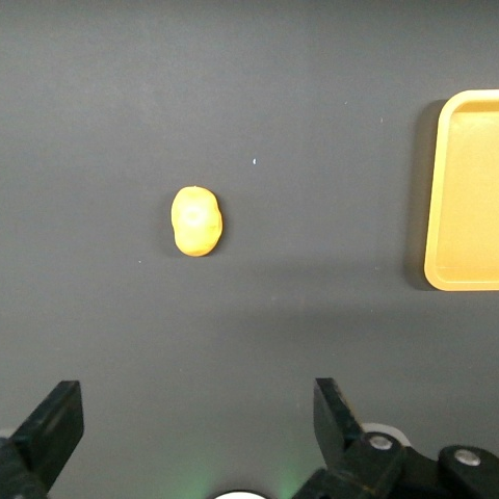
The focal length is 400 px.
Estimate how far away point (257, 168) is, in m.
0.557
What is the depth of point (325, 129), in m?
0.542
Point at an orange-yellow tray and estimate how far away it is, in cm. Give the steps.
Location: (490, 234)
Endpoints: (489, 90), (489, 289)
Apparent size = 289 − 90 = 199 px
Physical size ≈ 26.2 cm
Distance = focal length × physical size / apparent size = 400 × 26.2 / 199 = 52.7 cm
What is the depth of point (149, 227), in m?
0.581
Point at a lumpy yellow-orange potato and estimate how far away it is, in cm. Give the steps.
Location: (194, 210)
Endpoints: (197, 186), (197, 256)
Apparent size = 256 − 186 = 70 px
Physical size ≈ 9.4 cm
Distance = focal length × physical size / apparent size = 400 × 9.4 / 70 = 53.7 cm
